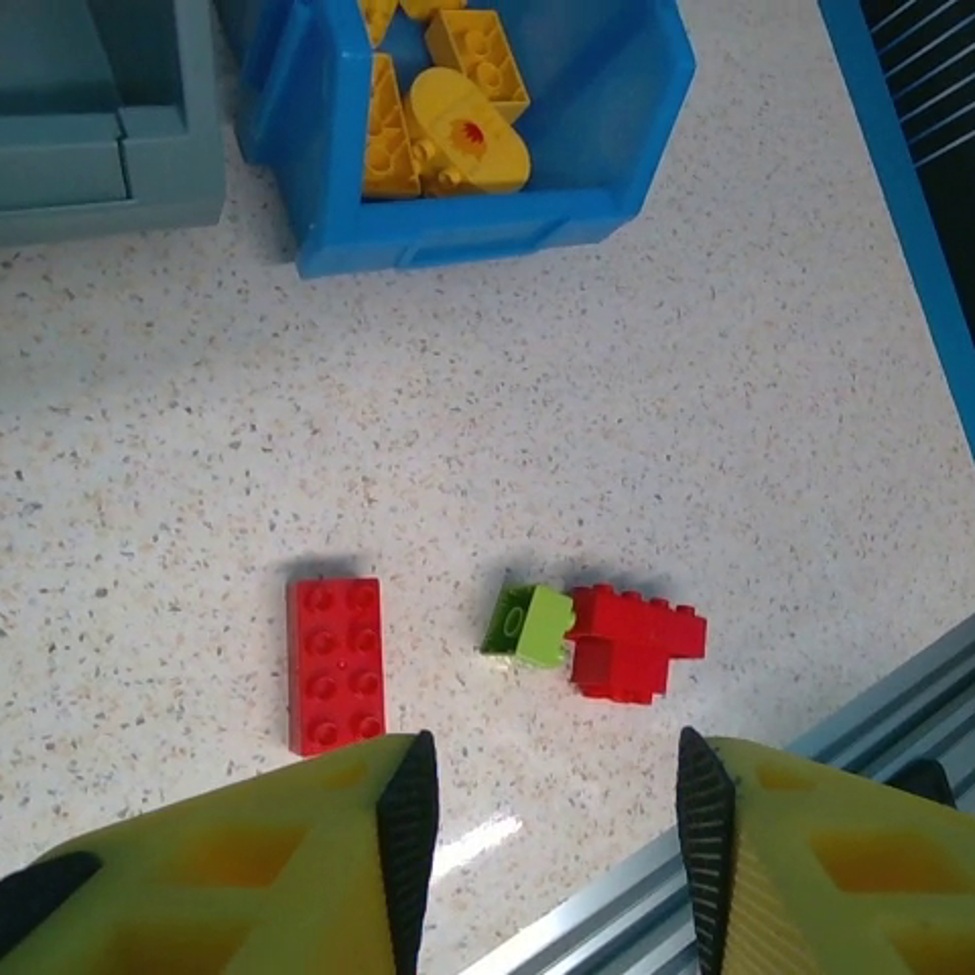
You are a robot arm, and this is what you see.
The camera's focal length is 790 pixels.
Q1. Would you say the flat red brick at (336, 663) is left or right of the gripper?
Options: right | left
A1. left

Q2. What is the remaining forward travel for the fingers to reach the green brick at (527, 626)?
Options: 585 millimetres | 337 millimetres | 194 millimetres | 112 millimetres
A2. 194 millimetres

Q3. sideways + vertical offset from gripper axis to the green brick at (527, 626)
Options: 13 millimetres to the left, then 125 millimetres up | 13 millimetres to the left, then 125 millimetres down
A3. 13 millimetres to the left, then 125 millimetres down

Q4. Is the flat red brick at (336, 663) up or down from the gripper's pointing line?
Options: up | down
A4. down

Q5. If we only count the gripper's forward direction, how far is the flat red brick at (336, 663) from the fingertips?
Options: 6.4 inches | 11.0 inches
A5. 6.4 inches

